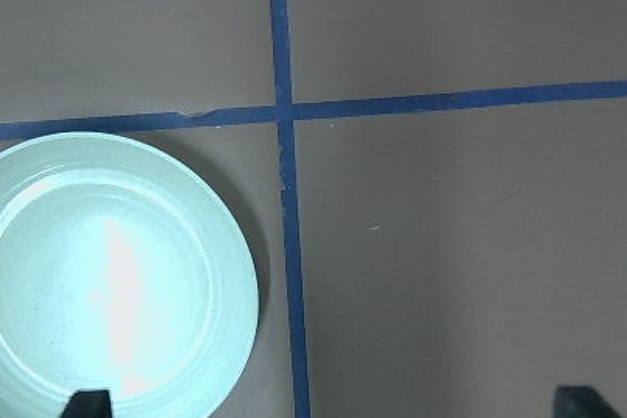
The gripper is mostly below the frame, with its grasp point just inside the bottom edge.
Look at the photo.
The plate at [88, 267] closer than 100 mm to the fingertips? Write 1 for yes and 0 for no. 0
